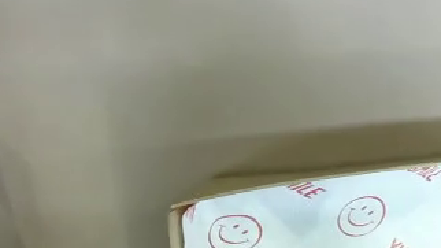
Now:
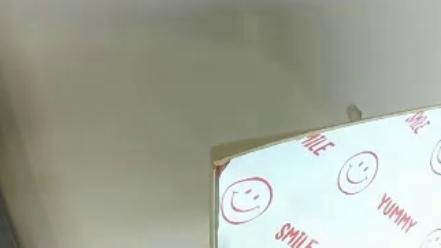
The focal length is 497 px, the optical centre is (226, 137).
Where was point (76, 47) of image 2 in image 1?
out of view
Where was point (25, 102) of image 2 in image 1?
out of view
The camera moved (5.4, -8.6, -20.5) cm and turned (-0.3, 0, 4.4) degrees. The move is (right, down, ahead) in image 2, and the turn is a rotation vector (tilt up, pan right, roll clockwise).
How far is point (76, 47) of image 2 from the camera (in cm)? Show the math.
Match in image 1: out of view, so can't triangulate
Depth ≈ 31.3 cm
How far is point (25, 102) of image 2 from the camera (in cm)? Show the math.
Match in image 1: out of view, so can't triangulate
Depth ≈ 32.2 cm
